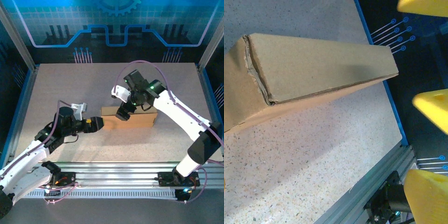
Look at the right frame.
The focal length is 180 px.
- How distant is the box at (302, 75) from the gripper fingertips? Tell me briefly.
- Estimated at 78 millimetres.
